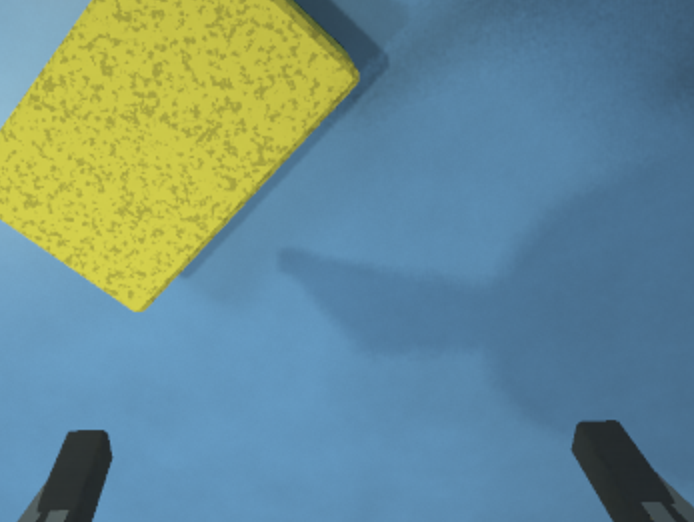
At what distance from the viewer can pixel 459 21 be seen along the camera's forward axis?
0.199 metres

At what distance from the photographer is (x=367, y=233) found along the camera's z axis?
22.9cm

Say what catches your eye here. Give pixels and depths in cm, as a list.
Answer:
- sponge [161, 111]: 16.6 cm

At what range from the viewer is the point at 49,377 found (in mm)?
243

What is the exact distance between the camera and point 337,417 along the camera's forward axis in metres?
0.267

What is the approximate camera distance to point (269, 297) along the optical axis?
0.237 m

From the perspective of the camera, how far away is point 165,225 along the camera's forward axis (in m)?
0.181
